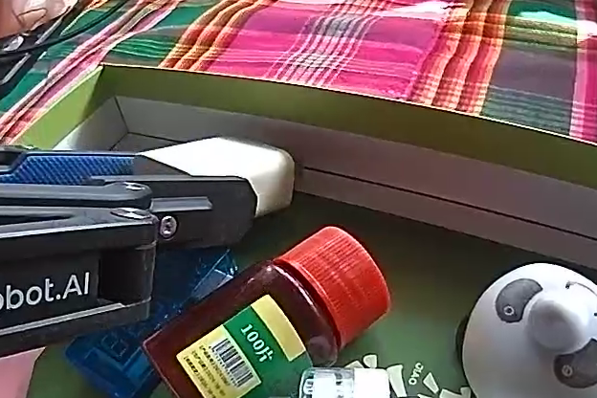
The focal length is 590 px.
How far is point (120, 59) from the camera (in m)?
0.282
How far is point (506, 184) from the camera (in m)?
0.168
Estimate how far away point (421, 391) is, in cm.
14.6
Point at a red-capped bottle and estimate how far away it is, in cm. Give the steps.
Position in the image: (284, 315)
Edge pixels: (236, 275), (304, 370)
Span in pixels = √((304 - 236)² + (370 - 275)²) = 117 px
Actual span ≈ 2.7 cm
Distance from the camera = focal length × actual span / span in pixels = 590 × 2.7 / 117 = 13.6 cm
